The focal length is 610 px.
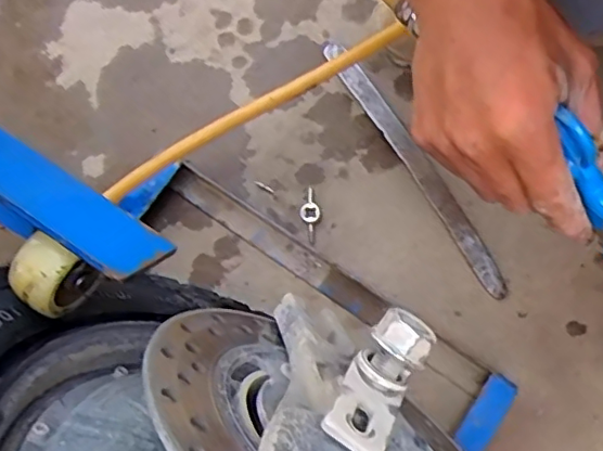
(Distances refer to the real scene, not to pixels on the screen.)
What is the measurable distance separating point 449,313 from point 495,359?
0.174ft

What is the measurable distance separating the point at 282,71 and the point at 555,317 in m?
0.328

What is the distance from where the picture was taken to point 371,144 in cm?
55.8

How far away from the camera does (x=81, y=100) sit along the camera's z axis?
1.917 feet

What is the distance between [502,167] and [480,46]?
61mm

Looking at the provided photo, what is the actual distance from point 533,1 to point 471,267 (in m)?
0.276

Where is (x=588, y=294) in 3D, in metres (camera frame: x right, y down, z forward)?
(0.246, 0.059, 0.523)

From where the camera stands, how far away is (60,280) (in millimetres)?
274

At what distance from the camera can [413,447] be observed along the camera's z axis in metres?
0.251

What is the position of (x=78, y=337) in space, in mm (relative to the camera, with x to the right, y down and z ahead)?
(-112, 56, 306)

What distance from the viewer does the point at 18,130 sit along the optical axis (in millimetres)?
580

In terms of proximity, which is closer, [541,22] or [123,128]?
[541,22]

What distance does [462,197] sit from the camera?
1.775ft

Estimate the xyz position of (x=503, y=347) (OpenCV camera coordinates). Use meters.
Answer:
(0.172, 0.104, 0.520)

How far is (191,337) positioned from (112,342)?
0.079 metres

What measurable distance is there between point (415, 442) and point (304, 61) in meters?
0.402

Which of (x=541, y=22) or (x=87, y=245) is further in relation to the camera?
(x=541, y=22)

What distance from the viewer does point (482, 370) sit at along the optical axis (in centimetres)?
51.2

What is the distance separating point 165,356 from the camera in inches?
9.63

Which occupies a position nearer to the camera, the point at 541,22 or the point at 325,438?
the point at 325,438

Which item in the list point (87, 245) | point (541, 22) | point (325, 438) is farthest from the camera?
point (541, 22)

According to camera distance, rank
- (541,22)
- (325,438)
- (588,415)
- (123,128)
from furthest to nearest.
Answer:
(123,128)
(588,415)
(541,22)
(325,438)

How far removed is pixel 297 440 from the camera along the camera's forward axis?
209mm
